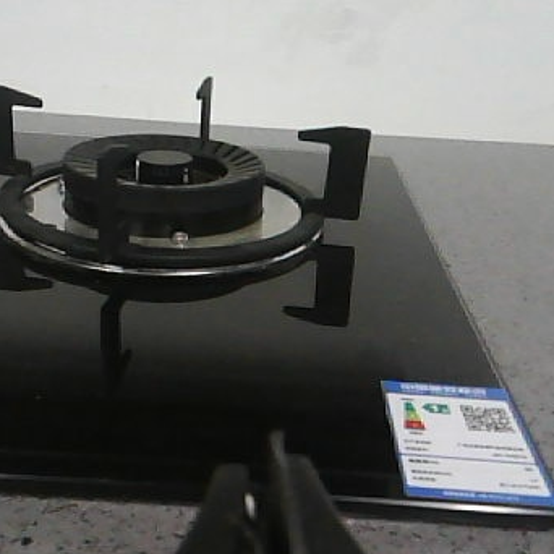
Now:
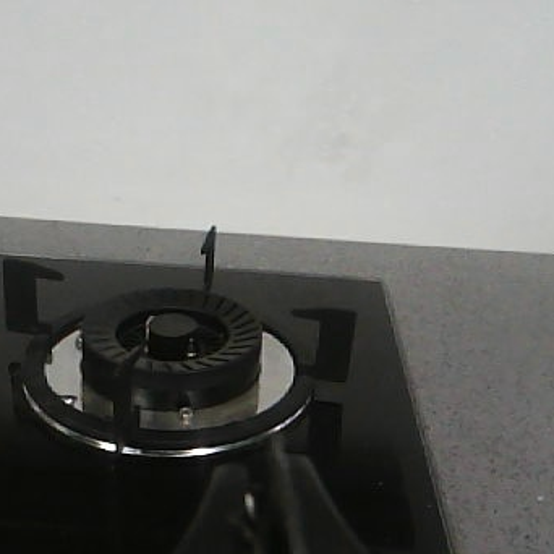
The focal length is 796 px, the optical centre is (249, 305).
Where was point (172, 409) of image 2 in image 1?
[165, 235]
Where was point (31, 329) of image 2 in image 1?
[8, 169]
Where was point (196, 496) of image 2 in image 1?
[193, 305]
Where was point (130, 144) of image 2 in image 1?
[119, 26]
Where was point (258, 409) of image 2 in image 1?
[262, 236]
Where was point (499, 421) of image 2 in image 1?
[528, 262]
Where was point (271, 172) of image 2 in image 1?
[271, 57]
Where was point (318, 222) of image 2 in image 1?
[321, 114]
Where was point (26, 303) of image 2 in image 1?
[3, 138]
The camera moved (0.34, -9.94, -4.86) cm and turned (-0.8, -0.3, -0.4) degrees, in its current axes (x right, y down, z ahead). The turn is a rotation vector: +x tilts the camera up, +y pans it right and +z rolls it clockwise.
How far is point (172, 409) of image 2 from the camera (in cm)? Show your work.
In image 1: (165, 235)
Lens distortion: small
Without the rotation = (165, 235) rotated by (0.8, 0.3, 0.4) degrees = (170, 223)
Parallax in y = 223 - 409 = -186 px
Pixels from centre = 223 - 305 = -82 px
Depth = (focal length * move down - pixels from centre * move ahead) / parallax = (796 * (-9.94) - (-82) * (-4.86)) / (-186) = (-7912.24 - 398.52) / (-186) = -8310.76 / (-186) = 44.7 cm
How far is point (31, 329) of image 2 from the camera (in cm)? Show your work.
In image 1: (8, 169)
Lens distortion: small
Without the rotation = (8, 169) rotated by (0.8, 0.3, 0.4) degrees = (13, 156)
Parallax in y = 156 - 329 = -173 px
Pixels from centre = 156 - 305 = -149 px
Depth = (focal length * move down - pixels from centre * move ahead) / parallax = (796 * (-9.94) - (-149) * (-4.86)) / (-173) = (-7912.24 - 724.14) / (-173) = -8636.38 / (-173) = 49.9 cm
